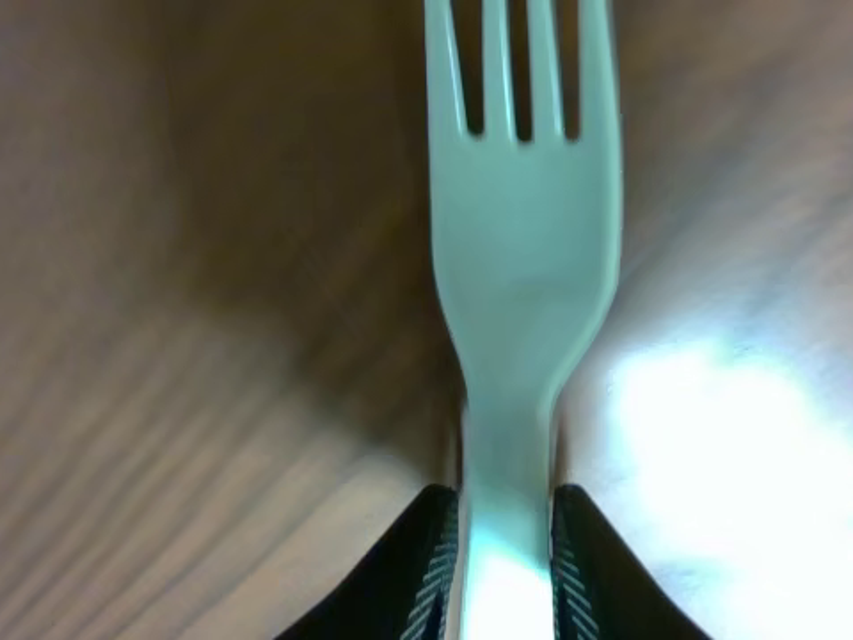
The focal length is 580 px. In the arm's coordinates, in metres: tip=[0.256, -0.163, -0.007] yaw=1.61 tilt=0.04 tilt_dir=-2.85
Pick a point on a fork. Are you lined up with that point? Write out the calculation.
Fork: pixel (525, 194)
Going straight down, the gripper lands at: (500, 510)
Error right in the picture ≈ 0.003 m
Error up in the picture ≈ 0.054 m
Picture right, in the arm's axes = (cos(yaw), sin(yaw)) = (cos(1.61), sin(1.61)) = (-0.039, 0.999)
Picture up, in the arm's axes = (-sin(yaw), cos(yaw)) = (-0.999, -0.039)
Move = error right × picture right + error up × picture up = 0.003 × (-0.039, 0.999) + 0.054 × (-0.999, -0.039) = (-0.054, 0.001) m
Target = tip + move = (0.256, -0.163) + (-0.054, 0.001) = (0.202, -0.162) m
Length of the move = √((-0.054)² + 0.001²) = 0.054 m
Lined up (within 0.02 m)? 0.054 ≥ 0.02, so no
